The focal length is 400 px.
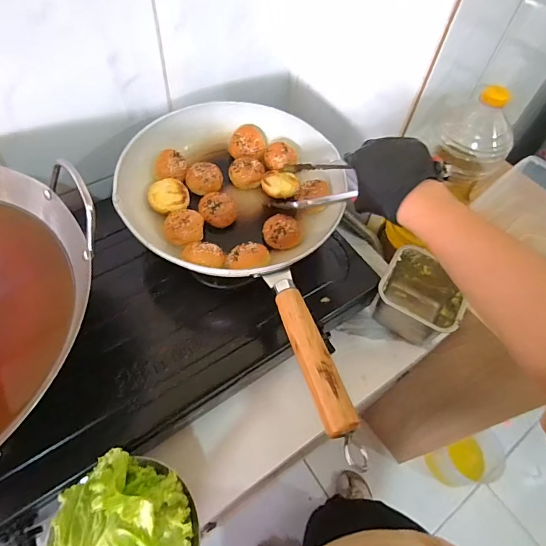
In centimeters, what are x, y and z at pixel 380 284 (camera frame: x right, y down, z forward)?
(15.5, 1.5, 58.4)

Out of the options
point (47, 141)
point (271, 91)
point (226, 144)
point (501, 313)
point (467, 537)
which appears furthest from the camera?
point (467, 537)

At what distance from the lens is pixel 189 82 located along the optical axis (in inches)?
24.20

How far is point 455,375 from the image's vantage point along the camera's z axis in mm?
905

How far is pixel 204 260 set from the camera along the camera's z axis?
49.2 cm

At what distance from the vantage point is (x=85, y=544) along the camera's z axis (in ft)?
1.27

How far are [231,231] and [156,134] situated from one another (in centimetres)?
18.1

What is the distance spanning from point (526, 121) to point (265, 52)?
1.04 metres

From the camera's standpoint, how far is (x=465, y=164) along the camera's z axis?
1.821 ft

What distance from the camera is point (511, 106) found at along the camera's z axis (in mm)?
1294

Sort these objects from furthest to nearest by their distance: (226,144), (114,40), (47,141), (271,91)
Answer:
1. (271,91)
2. (226,144)
3. (47,141)
4. (114,40)

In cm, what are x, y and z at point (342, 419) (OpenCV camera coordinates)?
(6.1, 12.8, 36.1)

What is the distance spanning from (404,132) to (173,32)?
353 millimetres

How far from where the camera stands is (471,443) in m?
1.16

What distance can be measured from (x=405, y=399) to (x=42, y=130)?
1.00 metres

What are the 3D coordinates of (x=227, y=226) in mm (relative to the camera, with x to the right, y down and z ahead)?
(-66, -68, 577)

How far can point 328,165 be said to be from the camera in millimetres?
535

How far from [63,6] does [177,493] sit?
0.55 m

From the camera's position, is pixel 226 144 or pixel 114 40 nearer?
pixel 114 40

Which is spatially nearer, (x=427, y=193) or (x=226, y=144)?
(x=427, y=193)

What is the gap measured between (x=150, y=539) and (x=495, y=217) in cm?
78.0

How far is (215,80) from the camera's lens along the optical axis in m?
0.64

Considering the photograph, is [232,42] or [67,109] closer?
[67,109]
